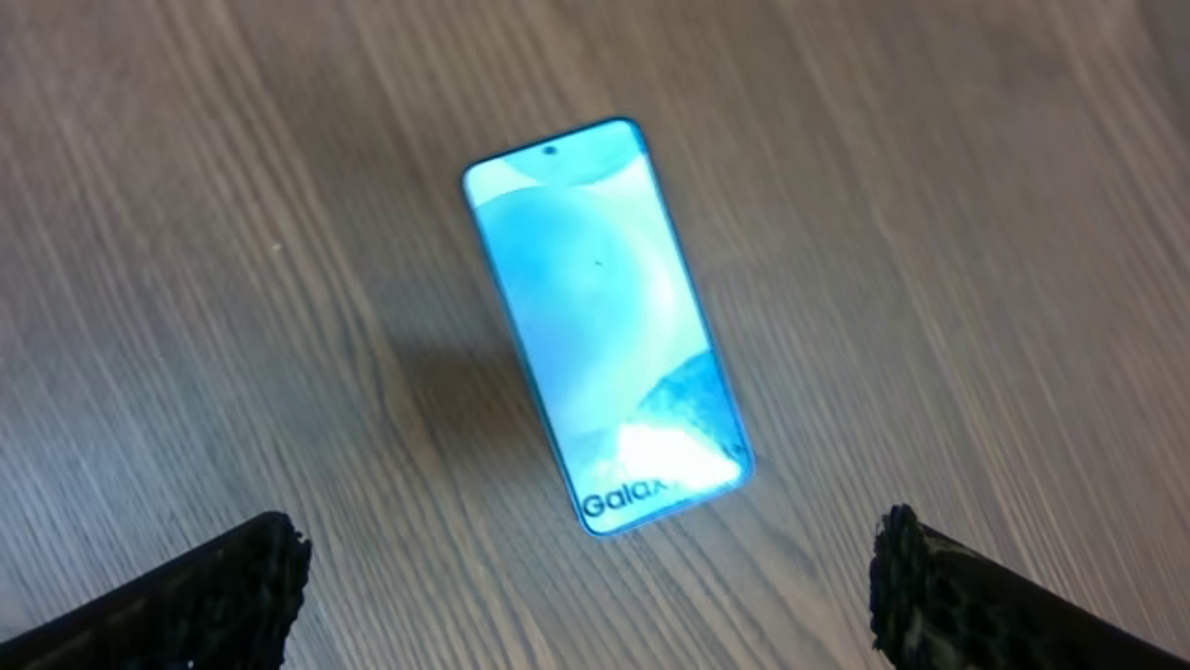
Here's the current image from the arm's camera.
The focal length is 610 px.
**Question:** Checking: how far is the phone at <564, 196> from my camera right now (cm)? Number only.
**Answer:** 24.7

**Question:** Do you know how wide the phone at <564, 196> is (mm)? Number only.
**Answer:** 75

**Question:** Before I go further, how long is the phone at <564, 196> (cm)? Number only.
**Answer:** 16.1

